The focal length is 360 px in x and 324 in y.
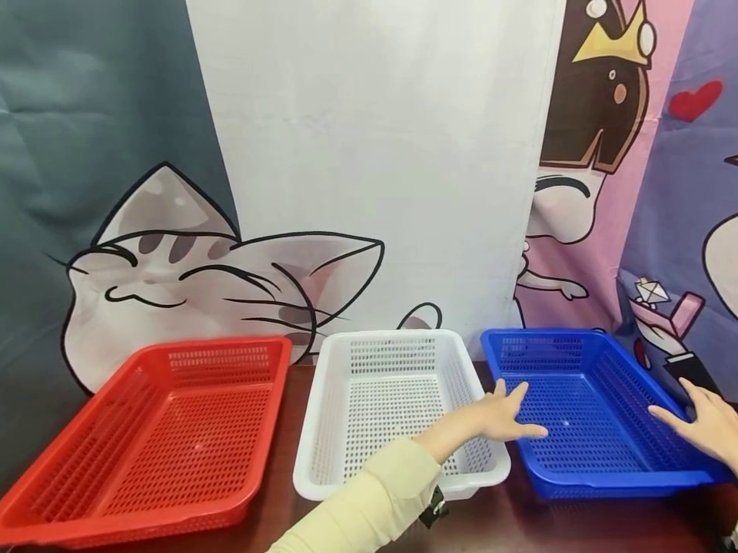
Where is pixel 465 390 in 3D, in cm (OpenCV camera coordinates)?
(16.4, 21.5, 59.1)

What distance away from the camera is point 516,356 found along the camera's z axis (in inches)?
28.19

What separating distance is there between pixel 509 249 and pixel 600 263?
0.570 feet

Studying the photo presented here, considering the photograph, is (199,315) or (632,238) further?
(199,315)

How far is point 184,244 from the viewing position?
2.160ft

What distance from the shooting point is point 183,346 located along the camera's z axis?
708 mm

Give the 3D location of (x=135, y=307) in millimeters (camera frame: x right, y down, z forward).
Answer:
(-412, 62, 703)

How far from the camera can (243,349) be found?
71.9 centimetres

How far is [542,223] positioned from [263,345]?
0.573m

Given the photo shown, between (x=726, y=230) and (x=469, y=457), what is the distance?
529 mm

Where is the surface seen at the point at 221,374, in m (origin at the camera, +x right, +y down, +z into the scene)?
(-0.276, 0.206, 0.724)

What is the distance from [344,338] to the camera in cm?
70.5

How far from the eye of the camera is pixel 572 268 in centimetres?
65.9

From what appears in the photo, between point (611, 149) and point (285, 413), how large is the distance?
2.449 ft

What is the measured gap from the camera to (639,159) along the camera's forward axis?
1.839 feet

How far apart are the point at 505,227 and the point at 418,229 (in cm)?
15.6

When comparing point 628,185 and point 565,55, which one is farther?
point 628,185

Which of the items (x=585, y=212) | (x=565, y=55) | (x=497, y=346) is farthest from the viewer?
(x=497, y=346)

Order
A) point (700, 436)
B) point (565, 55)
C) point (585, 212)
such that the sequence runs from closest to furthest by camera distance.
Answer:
point (700, 436), point (565, 55), point (585, 212)

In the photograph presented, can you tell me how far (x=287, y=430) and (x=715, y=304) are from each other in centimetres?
71.6

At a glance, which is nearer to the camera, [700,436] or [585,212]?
[700,436]

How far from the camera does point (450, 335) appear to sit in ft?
2.268

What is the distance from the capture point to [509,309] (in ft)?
2.297
